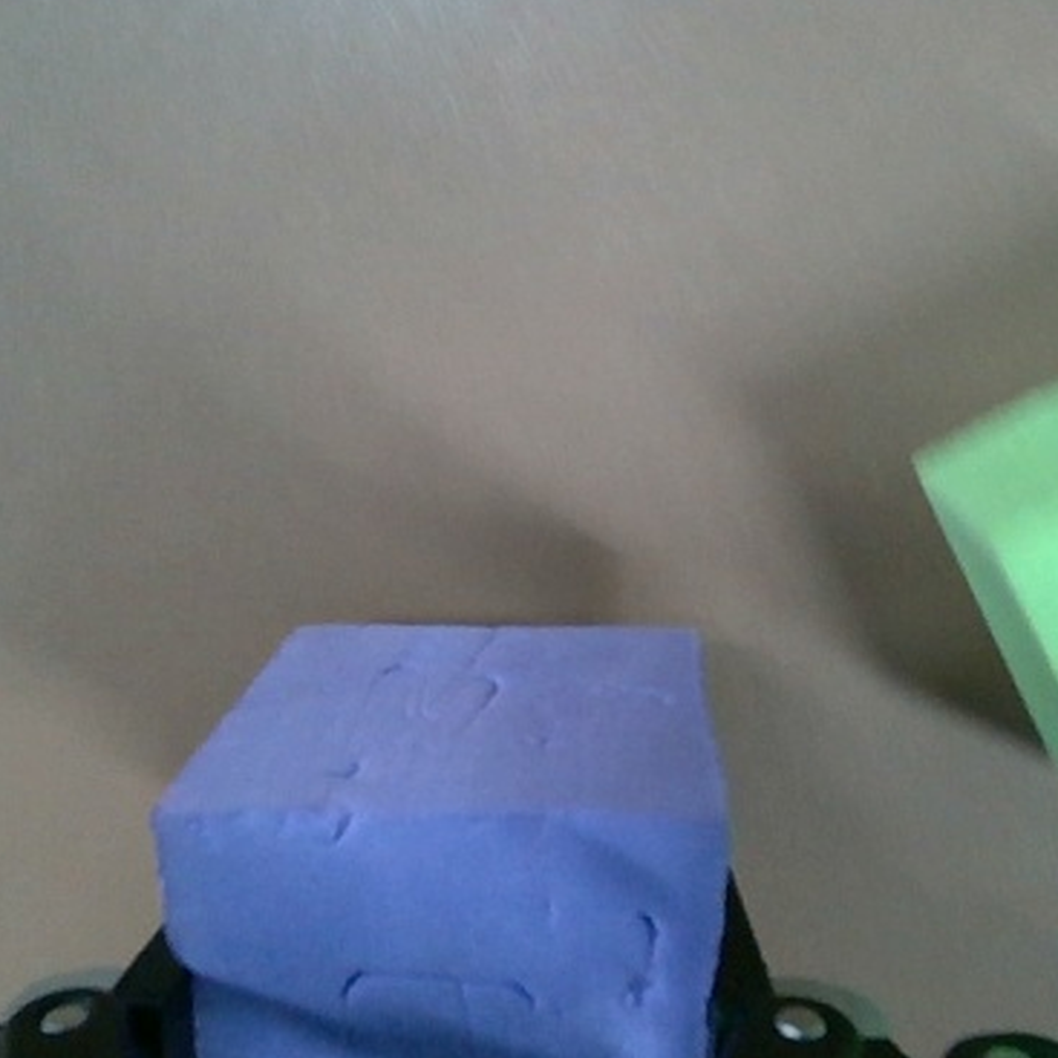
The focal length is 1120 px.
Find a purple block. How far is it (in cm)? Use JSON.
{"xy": [445, 846], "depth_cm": 11.6}
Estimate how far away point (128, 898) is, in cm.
22.0
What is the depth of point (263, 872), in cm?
11.8
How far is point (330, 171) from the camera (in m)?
0.179
